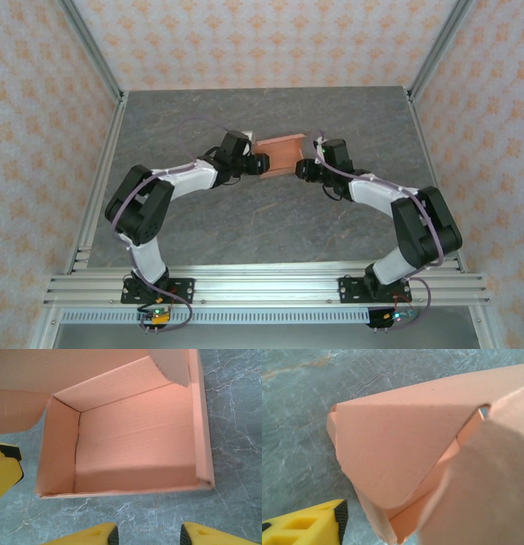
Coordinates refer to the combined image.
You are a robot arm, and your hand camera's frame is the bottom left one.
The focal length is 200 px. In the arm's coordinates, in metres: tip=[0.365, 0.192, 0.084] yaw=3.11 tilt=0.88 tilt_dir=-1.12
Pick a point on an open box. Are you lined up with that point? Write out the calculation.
Open box: pixel (131, 442)
Spot straight below the gripper: (192, 526)
Offset right in the image ≈ -0.051 m
Offset up in the image ≈ 0.072 m
Image right, in the arm's axes = (cos(yaw), sin(yaw)) = (cos(3.11), sin(3.11)) = (-1.000, 0.032)
Image up, in the arm's axes = (-sin(yaw), cos(yaw)) = (-0.032, -1.000)
Move = offset right · image right + offset up · image up = -0.051 · (-1.000, 0.032) + 0.072 · (-0.032, -1.000) = (0.049, -0.074) m
New position = tip + move = (0.365, 0.192) + (0.049, -0.074) = (0.414, 0.118) m
Distance to move = √(0.049² + (-0.074)²) = 0.089 m
Lined up (within 0.02 m)? 0.089 ≥ 0.02, so no
